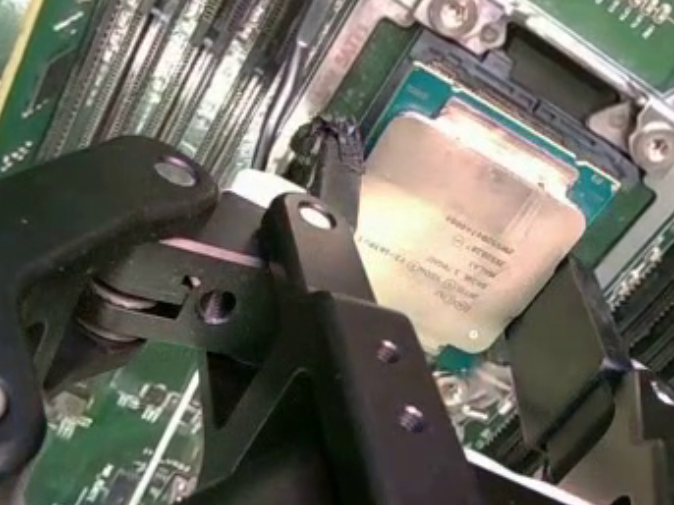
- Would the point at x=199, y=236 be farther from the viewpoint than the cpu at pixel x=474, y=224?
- no
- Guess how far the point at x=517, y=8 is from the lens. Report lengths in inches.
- 5.3 inches
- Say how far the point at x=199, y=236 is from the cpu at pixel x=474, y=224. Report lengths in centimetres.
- 6.1 centimetres
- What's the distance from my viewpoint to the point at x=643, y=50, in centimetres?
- 14.2 centimetres
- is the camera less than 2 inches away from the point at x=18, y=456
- no
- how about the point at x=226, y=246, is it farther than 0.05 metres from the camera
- yes
